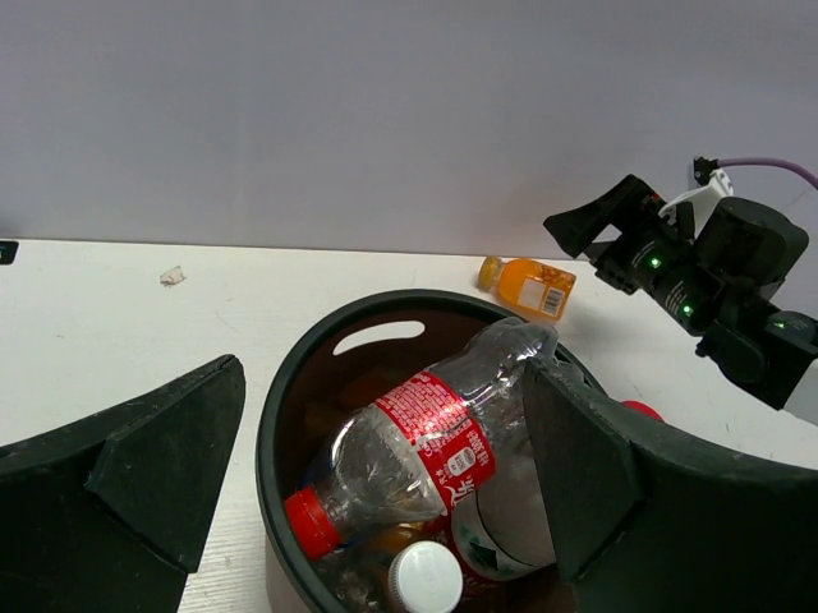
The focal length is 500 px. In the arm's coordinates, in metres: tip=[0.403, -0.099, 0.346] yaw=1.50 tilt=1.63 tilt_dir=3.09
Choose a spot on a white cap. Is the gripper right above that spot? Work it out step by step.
White cap: pixel (424, 579)
Where the gripper would land: (322, 501)
Offset right in the picture ≈ 0.048 m
Offset up in the picture ≈ -0.028 m
Picture right, in the arm's axes = (cos(yaw), sin(yaw)) = (cos(1.50), sin(1.50)) = (0.071, 0.997)
Picture up, in the arm's axes = (-sin(yaw), cos(yaw)) = (-0.997, 0.071)
Move = offset right * picture right + offset up * picture up = 0.048 * (0.071, 0.997) + (-0.028) * (-0.997, 0.071) = (0.031, 0.046) m
Target = tip + move = (0.403, -0.099) + (0.031, 0.046) = (0.434, -0.053) m
Length of the move = sqrt(0.031^2 + 0.046^2) = 0.055 m
Lined up (within 0.02 m)? 0.055 >= 0.02, so no
